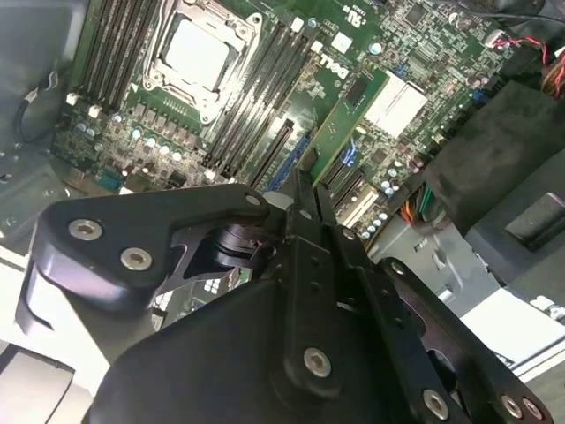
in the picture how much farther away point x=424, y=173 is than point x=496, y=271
Estimated 90 millimetres.
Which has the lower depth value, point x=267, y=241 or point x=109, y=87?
Point x=267, y=241 is nearer the lens.
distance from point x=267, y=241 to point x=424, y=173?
Straight line: 225 millimetres.
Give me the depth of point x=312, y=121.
Its depth is about 314 millimetres.
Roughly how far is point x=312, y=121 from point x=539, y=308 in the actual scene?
That's roughly 218 millimetres.
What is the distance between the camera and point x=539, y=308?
Maybe 220 millimetres.
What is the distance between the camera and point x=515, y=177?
Its depth is about 214 millimetres.
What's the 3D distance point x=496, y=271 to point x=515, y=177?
approx 60 millimetres
